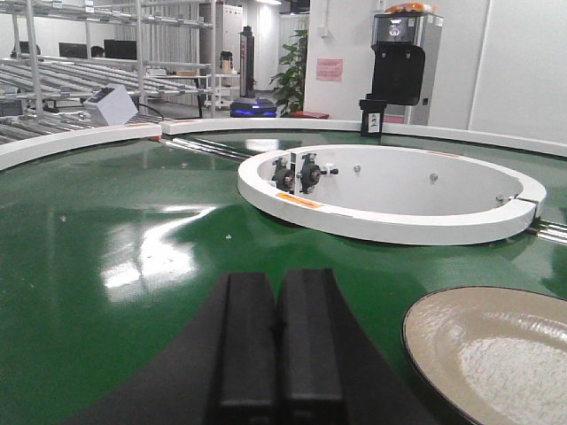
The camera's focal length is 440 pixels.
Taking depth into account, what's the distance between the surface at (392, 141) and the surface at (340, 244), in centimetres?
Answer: approx 96.8 cm
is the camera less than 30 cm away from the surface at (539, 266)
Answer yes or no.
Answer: no
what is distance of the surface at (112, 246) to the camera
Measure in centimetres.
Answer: It's about 56.8 cm away.
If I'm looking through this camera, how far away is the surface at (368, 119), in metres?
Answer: It's roughly 1.527 m from the lens.
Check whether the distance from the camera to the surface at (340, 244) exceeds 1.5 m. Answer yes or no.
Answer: no
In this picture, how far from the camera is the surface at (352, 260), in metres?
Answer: That's 0.566 m.
